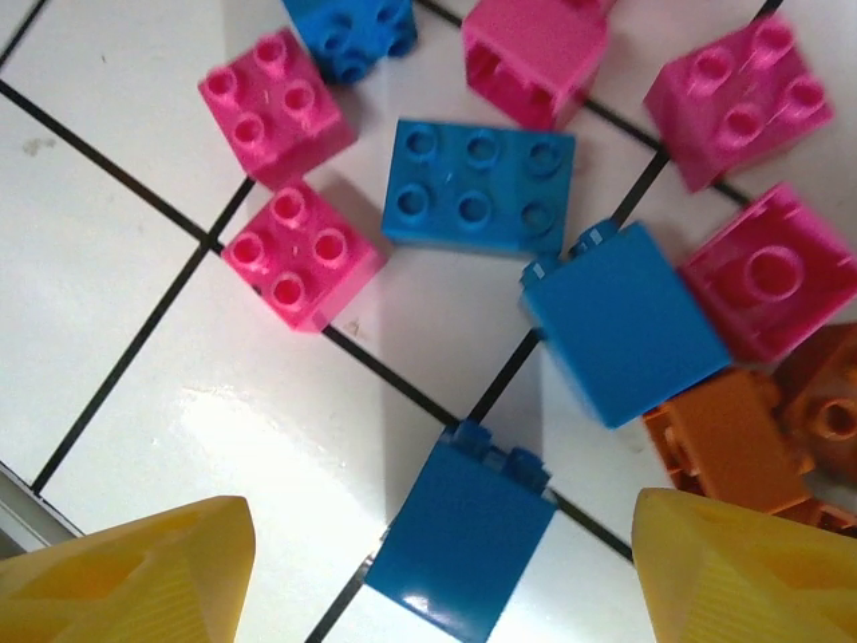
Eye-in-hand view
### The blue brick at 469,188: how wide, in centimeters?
3.1 cm

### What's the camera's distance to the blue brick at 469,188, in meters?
0.139 m

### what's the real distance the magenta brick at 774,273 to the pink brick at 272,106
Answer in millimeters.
139 mm

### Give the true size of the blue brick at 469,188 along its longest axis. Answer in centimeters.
4.7 cm

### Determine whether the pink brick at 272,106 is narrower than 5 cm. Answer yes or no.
yes

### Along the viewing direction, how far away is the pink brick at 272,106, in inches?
5.8 in

